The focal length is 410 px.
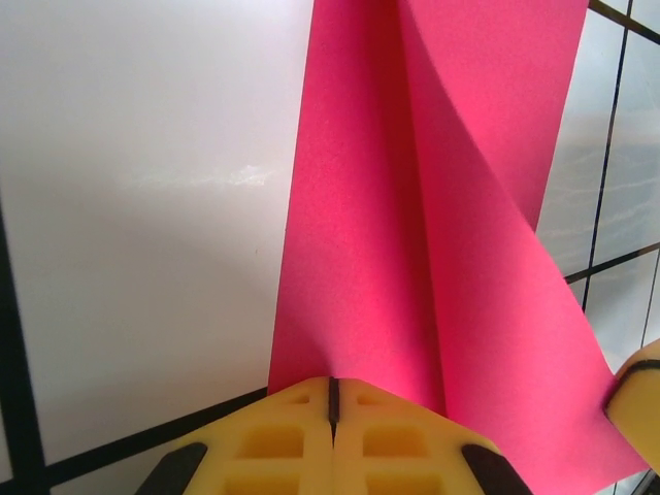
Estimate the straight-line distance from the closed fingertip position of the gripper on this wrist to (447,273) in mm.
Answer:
44

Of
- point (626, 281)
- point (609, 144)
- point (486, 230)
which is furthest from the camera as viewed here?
point (626, 281)

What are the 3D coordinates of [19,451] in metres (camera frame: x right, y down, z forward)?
(-0.046, 0.030, 0.060)

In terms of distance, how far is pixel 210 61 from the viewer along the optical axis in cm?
6.6

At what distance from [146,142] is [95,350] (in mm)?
33

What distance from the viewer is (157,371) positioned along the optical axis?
7.0 cm

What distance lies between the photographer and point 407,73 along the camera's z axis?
91 mm

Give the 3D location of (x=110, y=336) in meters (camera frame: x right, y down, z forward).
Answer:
(-0.035, 0.014, 0.065)

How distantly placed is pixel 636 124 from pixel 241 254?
194 millimetres

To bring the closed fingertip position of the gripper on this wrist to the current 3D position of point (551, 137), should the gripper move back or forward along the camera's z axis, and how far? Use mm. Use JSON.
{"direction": "forward", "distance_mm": 44}

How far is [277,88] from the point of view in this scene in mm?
74

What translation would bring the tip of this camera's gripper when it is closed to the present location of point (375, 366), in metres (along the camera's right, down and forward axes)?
(0.011, -0.004, 0.010)

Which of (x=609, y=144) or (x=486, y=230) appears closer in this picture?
(x=486, y=230)

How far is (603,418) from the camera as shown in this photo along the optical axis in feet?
0.366

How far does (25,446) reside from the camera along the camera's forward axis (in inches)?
2.37

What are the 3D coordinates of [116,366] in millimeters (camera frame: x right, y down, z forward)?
(-34, 19, 66)

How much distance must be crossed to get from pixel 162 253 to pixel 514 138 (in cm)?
10.7

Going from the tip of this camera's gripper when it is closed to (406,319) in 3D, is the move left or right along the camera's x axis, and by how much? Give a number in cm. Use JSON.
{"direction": "right", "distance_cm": 1.9}

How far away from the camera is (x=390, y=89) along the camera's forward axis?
8.9cm

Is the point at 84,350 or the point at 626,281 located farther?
the point at 626,281

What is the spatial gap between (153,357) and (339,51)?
6.7 cm

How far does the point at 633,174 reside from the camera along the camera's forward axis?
190mm

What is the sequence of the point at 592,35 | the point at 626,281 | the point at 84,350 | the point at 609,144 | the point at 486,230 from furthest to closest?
the point at 626,281
the point at 609,144
the point at 592,35
the point at 486,230
the point at 84,350

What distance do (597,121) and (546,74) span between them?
0.046m

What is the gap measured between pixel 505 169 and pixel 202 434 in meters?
0.109

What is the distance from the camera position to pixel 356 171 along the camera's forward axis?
8.9 centimetres
